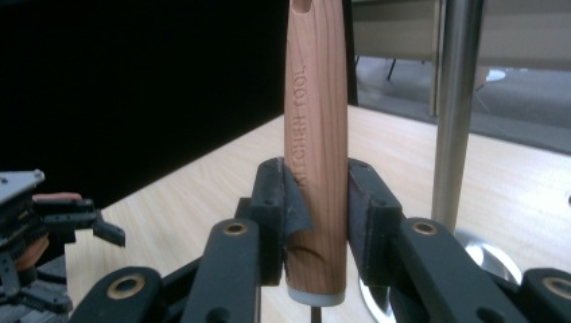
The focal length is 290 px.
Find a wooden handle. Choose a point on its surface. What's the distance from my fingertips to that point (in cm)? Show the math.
Where the fingertips would meet: pixel (308, 178), depth ~ 11.2 cm
Wooden handle: pixel (317, 135), depth ~ 9.1 cm
Ahead = object depth - fingertip depth = 9.1 - 11.2 = -2.1 cm
Right of the fingertips ~ 0.1 cm
Down from the fingertips ~ -1.5 cm
Distance = sqrt(ahead**2 + right**2 + down**2) = sqrt((-2.1)**2 + 0.1**2 + (-1.5)**2) = 2.6 cm
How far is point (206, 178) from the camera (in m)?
0.528
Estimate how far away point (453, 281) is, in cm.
5.3
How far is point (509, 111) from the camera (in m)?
1.457
